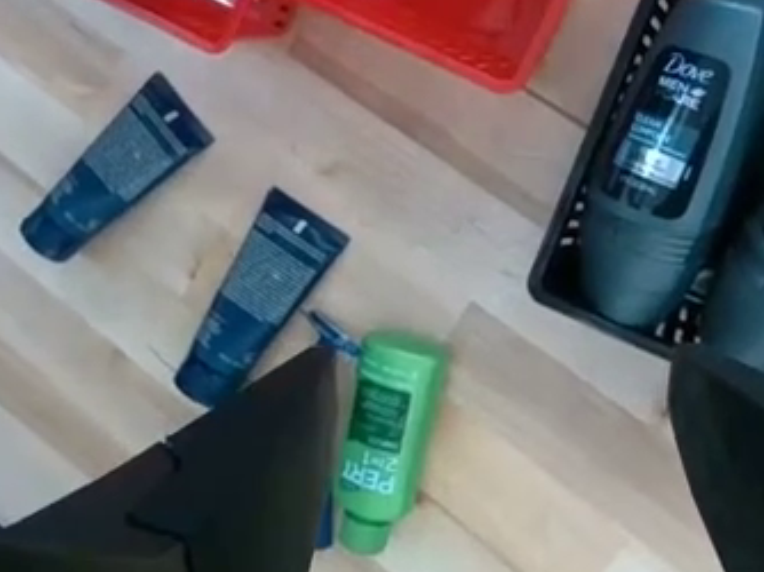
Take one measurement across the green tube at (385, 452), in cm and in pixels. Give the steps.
Real size ≈ 10.1 cm
Endpoints: (370, 553), (405, 332)
Size in pixels = √((405 − 370)² + (553 − 332)²) = 224 px
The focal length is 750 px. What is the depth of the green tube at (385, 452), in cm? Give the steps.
Depth = focal length × real size ÷ size in pixels = 750 × 10.1 ÷ 224 = 33.8 cm
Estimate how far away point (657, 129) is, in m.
0.23
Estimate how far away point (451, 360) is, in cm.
33.5
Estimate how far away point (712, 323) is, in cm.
24.8
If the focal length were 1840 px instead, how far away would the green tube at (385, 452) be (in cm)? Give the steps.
Depth = focal length × real size ÷ size in pixels = 1840 × 10.1 ÷ 224 = 83.0 cm
